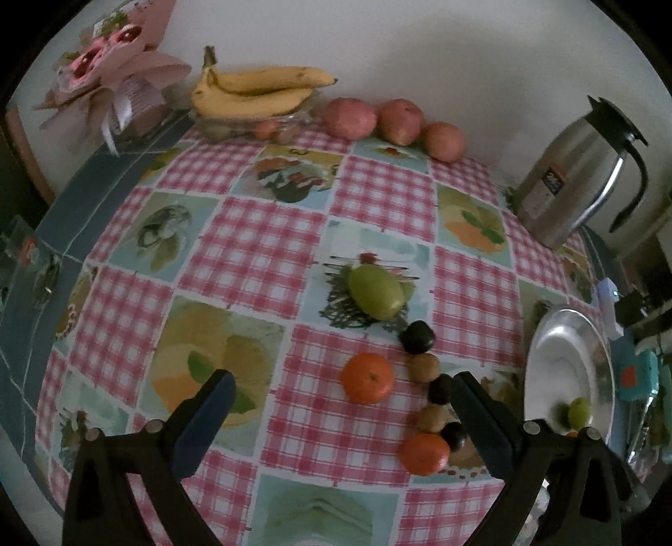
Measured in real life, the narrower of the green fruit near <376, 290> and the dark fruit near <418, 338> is the dark fruit.
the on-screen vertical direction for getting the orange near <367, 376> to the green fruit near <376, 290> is up
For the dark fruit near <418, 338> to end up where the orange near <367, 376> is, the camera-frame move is 1.8 inches left, 0.8 inches down and 1.2 inches back.
